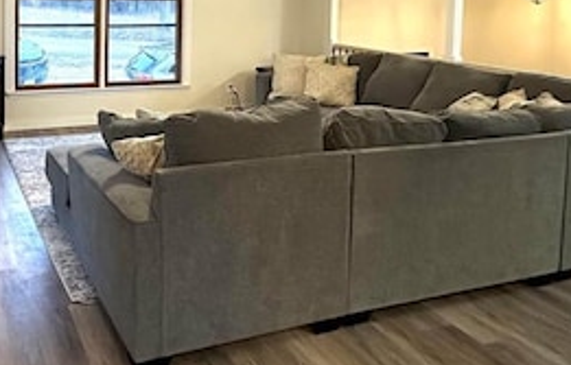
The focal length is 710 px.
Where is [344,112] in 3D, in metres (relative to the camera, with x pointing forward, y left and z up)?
(3.18, -0.24, 0.31)

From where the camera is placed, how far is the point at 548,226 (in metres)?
3.81

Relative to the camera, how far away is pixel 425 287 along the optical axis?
342 centimetres

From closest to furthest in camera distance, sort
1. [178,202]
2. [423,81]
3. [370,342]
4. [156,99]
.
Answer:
[178,202], [370,342], [423,81], [156,99]

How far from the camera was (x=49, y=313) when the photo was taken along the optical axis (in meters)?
3.03

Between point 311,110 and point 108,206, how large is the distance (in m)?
0.92

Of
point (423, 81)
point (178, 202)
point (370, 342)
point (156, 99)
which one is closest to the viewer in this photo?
point (178, 202)

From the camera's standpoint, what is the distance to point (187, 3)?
24.6 ft

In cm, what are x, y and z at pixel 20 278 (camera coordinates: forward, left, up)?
(335, 129, -48)

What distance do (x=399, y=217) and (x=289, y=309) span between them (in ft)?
2.09

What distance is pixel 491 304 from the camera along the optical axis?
3630 millimetres

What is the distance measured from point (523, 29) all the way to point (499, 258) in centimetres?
566

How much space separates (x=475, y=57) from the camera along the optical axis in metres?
9.26

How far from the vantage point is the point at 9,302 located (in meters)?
3.09

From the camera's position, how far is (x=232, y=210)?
8.97 ft

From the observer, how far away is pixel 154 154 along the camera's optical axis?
300 centimetres

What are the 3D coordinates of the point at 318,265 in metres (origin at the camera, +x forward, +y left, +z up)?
(3.03, -0.12, -0.33)

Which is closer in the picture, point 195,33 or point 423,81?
point 423,81

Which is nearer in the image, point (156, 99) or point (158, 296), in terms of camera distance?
point (158, 296)

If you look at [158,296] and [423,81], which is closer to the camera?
[158,296]

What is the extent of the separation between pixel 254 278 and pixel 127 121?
114cm

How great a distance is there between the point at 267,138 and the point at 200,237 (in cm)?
48

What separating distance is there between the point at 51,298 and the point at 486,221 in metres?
2.03
